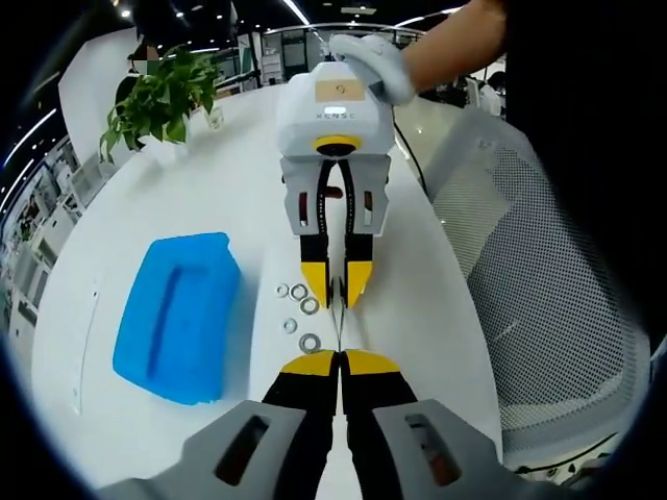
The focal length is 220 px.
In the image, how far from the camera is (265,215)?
298 millimetres

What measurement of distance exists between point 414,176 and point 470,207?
0.404ft

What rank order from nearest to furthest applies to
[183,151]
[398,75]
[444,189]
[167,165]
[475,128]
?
1. [398,75]
2. [475,128]
3. [444,189]
4. [167,165]
5. [183,151]

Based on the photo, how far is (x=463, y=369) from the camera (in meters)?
0.160

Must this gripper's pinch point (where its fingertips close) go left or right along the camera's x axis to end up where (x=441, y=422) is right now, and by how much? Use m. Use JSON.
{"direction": "right", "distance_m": 0.026}

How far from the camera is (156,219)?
1.036 feet

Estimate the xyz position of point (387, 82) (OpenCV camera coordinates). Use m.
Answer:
(0.027, -0.091, 0.092)

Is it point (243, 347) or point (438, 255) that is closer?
point (243, 347)

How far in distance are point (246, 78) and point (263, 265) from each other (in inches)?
75.13

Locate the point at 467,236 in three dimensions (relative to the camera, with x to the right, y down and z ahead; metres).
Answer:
(0.178, -0.019, 0.265)

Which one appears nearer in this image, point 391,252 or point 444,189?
point 391,252

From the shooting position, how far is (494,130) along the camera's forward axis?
0.692 ft

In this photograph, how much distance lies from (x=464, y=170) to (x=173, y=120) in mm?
644

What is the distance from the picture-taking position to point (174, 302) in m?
0.207

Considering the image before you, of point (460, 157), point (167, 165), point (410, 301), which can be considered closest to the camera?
point (410, 301)

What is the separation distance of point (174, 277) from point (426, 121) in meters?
3.756

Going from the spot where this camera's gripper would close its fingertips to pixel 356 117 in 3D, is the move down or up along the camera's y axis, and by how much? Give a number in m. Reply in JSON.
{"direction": "up", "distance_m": 0.123}

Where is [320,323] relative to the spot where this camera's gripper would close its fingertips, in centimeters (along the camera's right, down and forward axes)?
(-2.0, 1.0, 8.4)

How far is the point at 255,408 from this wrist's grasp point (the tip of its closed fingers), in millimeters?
71

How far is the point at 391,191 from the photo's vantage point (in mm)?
324

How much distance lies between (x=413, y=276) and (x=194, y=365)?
0.735 feet

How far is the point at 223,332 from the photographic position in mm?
183

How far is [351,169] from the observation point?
0.160 metres

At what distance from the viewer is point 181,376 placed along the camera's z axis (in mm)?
153

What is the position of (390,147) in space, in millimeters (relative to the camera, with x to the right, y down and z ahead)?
(34, -66, 127)

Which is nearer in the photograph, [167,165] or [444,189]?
[444,189]

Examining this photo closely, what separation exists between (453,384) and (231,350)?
21.1cm
